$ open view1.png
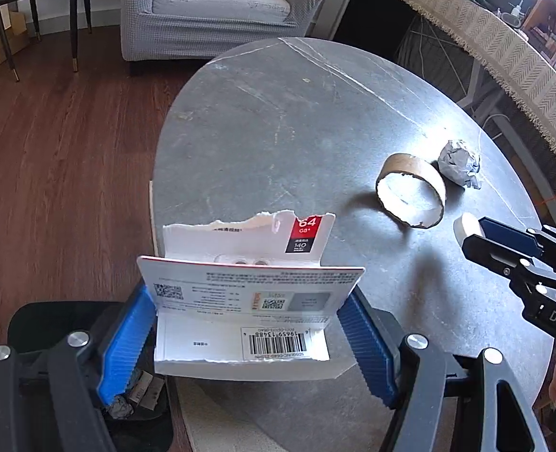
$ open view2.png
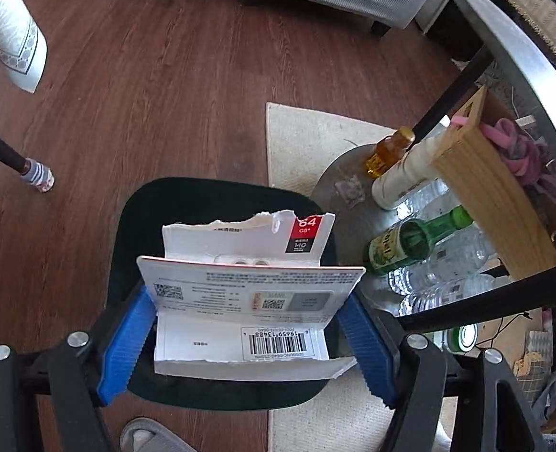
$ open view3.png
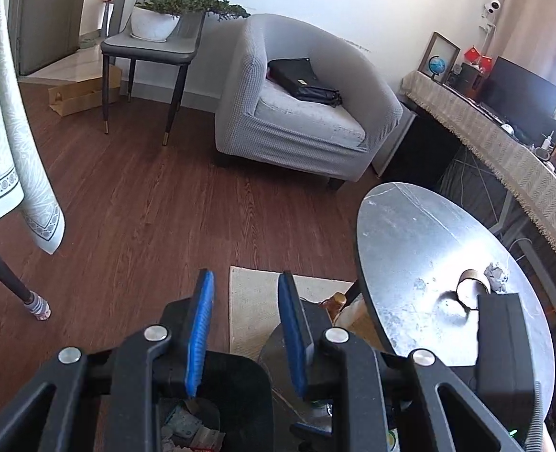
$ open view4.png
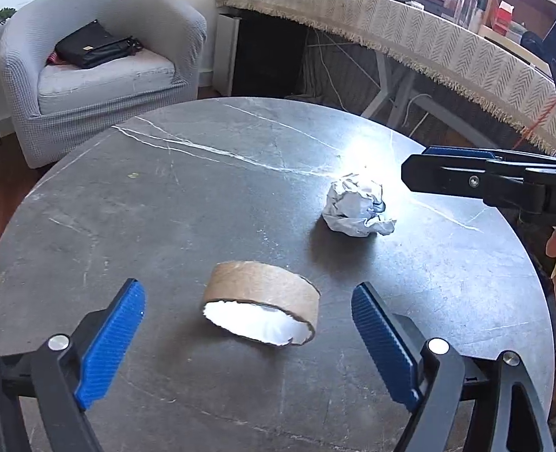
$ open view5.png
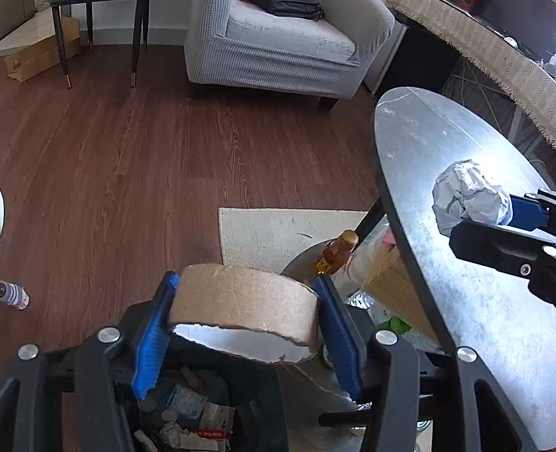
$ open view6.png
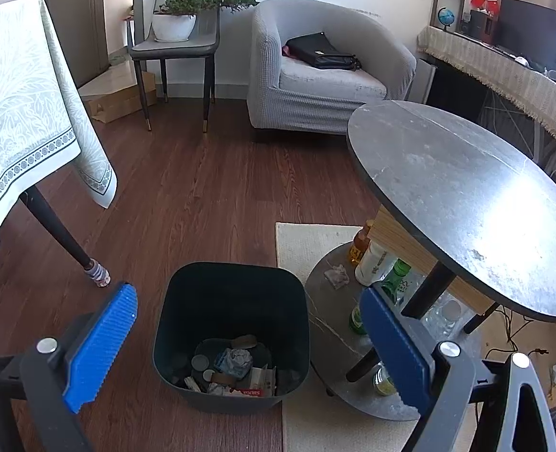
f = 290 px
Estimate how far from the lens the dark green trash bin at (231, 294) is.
54.1 centimeters
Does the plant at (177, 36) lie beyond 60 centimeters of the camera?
yes
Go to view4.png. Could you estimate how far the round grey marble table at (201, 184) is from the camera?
21.9 centimeters
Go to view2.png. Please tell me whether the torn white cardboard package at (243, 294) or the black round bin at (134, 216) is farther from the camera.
the black round bin
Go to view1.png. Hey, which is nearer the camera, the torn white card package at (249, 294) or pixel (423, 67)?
the torn white card package at (249, 294)
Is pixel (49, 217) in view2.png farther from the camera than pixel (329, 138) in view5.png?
no
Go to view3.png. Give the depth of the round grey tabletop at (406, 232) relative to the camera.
38.4 centimeters
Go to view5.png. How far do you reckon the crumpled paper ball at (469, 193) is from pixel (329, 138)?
106.1 centimeters
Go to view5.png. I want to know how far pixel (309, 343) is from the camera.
9.2 centimeters
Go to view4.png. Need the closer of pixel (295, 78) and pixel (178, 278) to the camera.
pixel (178, 278)
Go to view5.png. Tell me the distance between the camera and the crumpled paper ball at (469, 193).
11.5 centimeters
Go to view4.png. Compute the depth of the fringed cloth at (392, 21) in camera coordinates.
68.6 centimeters
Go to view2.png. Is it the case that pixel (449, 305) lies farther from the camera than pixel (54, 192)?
no
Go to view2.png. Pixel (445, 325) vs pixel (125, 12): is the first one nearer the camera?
yes
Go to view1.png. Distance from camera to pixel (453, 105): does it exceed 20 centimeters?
yes
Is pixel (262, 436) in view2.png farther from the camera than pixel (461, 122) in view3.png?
no
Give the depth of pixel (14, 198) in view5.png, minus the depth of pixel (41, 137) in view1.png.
-10.4 centimeters
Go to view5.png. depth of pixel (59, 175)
67.2 centimeters
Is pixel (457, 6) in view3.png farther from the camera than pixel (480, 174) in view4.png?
yes
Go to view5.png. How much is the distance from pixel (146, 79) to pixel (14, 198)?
74.4 centimeters
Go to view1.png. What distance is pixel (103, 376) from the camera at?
6.0 centimeters
